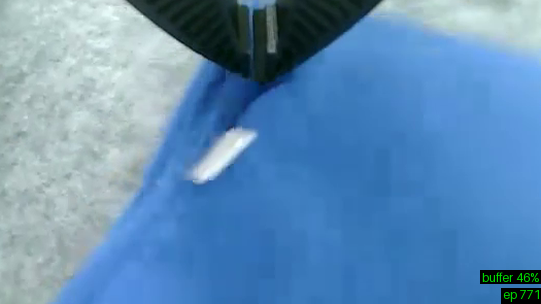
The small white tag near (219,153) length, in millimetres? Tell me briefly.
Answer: It's 23 mm long.
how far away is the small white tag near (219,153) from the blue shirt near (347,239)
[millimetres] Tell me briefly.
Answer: 43 mm or so.
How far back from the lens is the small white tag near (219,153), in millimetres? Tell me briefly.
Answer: I'd estimate 136 mm.
